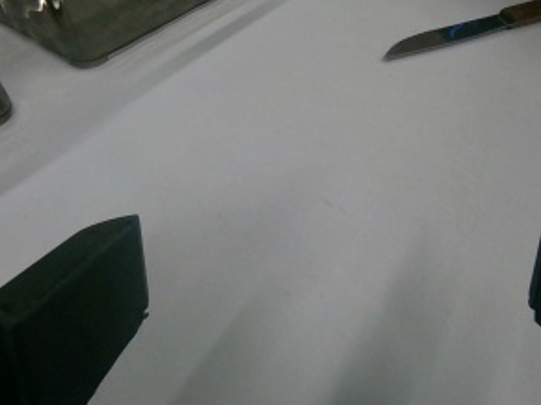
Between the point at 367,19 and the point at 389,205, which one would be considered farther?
the point at 367,19

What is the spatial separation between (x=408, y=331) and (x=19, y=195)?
0.483 ft

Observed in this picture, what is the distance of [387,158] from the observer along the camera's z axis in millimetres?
178

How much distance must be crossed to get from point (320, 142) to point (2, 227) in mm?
126

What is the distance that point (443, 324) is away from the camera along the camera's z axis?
133 millimetres

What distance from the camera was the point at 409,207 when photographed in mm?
163

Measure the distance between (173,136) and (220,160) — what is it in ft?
0.081

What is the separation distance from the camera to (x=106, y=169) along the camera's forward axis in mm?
165

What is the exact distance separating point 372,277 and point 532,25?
24.0cm

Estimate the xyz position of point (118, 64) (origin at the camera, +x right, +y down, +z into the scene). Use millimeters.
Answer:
(-75, -69, 205)

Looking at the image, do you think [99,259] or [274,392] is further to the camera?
[274,392]

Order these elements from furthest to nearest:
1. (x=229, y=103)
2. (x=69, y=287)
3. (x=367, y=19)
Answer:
(x=367, y=19) > (x=229, y=103) > (x=69, y=287)

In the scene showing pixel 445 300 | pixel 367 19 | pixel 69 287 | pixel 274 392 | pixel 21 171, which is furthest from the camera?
pixel 367 19

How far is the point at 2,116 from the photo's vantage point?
0.175 m

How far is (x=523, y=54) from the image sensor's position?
239 millimetres

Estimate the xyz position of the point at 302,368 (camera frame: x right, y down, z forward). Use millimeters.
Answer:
(10, 51, 123)

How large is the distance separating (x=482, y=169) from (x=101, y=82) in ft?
0.599

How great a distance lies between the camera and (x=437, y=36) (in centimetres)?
24.0

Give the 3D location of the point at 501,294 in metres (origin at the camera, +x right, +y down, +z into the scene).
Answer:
(0.084, 0.034, 0.140)

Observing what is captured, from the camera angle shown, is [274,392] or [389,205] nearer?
[274,392]

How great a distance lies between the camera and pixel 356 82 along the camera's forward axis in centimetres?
21.0

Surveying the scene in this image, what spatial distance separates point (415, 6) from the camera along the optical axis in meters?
0.266

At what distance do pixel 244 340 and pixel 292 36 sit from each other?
6.93 inches
